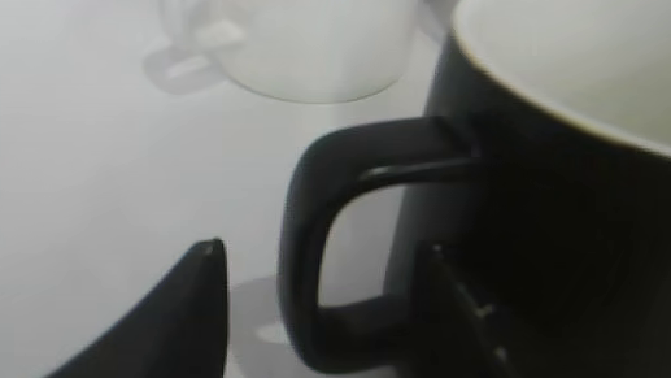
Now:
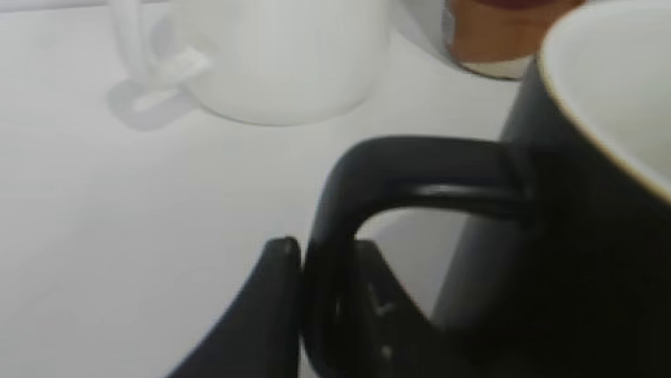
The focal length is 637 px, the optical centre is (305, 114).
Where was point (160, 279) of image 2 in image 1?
[177, 220]
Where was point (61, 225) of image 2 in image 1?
[90, 166]
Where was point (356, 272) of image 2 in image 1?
on the gripper
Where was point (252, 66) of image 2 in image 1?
[281, 42]
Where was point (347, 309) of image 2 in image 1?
on the gripper
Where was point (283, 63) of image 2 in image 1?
[310, 41]
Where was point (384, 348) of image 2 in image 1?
on the gripper
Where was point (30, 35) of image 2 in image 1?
[75, 4]
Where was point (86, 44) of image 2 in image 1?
[126, 16]
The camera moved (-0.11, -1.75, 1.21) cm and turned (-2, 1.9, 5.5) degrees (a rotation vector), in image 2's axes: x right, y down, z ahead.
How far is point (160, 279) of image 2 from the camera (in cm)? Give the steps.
Match in image 1: (177, 220)
Lens distortion: small
Without the rotation = (177, 220) rotated by (2, -1.9, -5.5) degrees = (165, 211)
Disparity in y = 211 - 279 = -68 px
Pixels from centre = 211 - 114 = 97 px
Depth = (focal length × move down - pixels from centre × move ahead) / disparity = (637 × (-1.75) - 97 × 1.21) / (-68) = (-1114.75 - 117.37) / (-68) = -1232.12 / (-68) = 18.1 cm
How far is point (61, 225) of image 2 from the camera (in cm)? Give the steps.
Match in image 1: (90, 166)
Lens distortion: small
Without the rotation = (90, 166) rotated by (2, -1.9, -5.5) degrees = (72, 166)
Disparity in y = 166 - 225 = -59 px
Pixels from centre = 166 - 114 = 52 px
Depth = (focal length × move down - pixels from centre × move ahead) / disparity = (637 × (-1.75) - 52 × 1.21) / (-59) = (-1114.75 - 62.92) / (-59) = -1177.67 / (-59) = 20.0 cm
